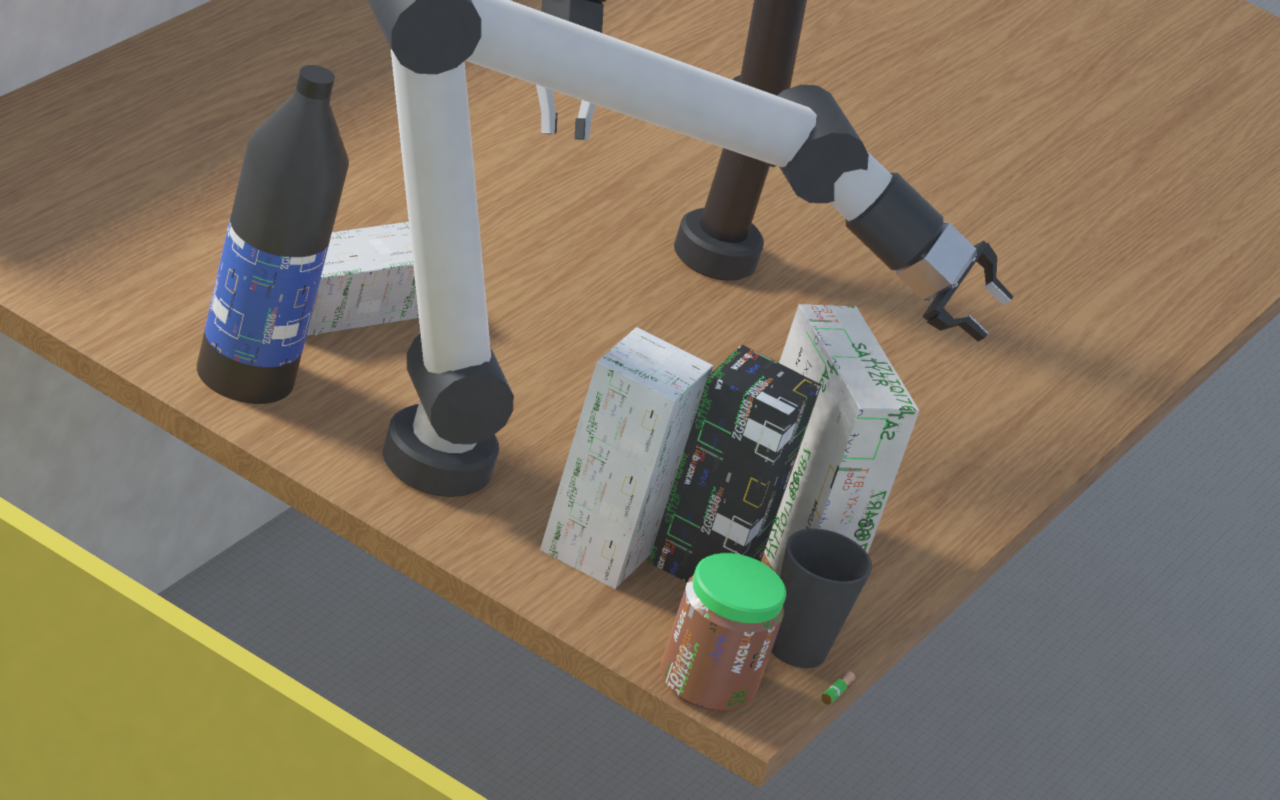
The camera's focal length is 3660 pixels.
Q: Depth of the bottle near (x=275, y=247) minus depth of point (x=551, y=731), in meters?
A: roughly -1.25 meters
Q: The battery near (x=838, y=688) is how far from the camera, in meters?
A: roughly 3.07 meters
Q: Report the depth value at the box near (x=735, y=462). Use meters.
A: roughly 3.08 meters
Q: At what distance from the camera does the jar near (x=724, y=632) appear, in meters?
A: roughly 2.96 meters
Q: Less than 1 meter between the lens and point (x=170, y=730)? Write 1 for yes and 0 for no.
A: 0
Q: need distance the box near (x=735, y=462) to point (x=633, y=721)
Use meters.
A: roughly 1.39 meters
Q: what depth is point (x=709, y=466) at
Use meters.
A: roughly 3.09 meters
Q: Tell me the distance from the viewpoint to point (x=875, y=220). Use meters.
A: roughly 3.25 meters
